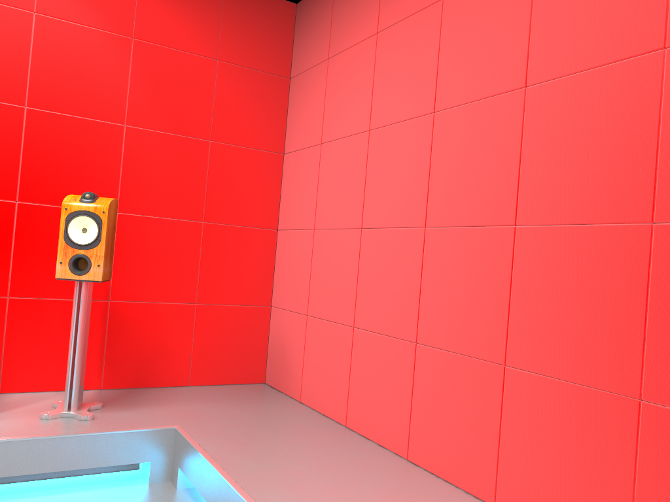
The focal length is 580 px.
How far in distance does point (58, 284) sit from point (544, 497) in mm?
2584

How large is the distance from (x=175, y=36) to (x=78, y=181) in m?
1.03

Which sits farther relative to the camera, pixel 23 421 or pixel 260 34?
pixel 260 34

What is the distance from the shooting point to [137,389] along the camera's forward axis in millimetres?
3326

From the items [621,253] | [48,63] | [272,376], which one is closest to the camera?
[621,253]

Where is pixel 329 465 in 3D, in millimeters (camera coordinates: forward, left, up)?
(2337, 22, -866)

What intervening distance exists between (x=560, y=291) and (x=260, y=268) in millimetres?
2210

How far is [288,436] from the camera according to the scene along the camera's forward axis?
2682mm

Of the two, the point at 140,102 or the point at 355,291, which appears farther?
the point at 140,102

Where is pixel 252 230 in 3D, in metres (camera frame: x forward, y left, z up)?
(3.70, 0.52, 0.13)

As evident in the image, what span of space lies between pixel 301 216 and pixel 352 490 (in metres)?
1.79

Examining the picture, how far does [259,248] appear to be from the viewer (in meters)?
3.72

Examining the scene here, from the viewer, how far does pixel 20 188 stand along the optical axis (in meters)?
3.03

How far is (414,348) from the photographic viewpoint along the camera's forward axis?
2.50 m

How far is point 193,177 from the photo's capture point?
350 centimetres

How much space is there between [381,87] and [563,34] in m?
1.07

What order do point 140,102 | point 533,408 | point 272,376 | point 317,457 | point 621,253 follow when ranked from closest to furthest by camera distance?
point 621,253 → point 533,408 → point 317,457 → point 140,102 → point 272,376

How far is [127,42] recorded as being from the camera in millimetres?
3286

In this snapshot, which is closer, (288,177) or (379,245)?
(379,245)

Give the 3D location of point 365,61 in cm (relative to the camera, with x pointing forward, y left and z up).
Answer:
(303, -16, 99)

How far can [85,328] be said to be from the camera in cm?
276

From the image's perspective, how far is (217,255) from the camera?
11.8 feet

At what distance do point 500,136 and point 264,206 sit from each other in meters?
1.91
